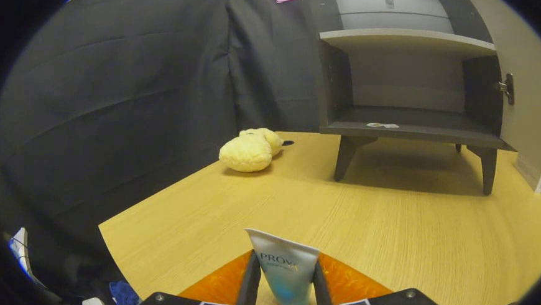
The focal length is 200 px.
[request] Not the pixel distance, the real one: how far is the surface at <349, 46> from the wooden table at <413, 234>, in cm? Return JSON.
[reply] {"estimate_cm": 41.6}
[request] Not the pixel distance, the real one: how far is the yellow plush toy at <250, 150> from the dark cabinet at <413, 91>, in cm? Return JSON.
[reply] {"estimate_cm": 45.5}
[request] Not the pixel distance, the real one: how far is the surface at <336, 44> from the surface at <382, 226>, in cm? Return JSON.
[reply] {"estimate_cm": 38.1}
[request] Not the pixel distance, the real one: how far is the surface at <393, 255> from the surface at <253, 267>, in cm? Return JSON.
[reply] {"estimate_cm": 19.2}
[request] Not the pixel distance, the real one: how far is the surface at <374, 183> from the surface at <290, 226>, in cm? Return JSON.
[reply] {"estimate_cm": 20.5}
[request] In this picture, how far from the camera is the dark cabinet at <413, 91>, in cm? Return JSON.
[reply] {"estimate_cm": 41.6}
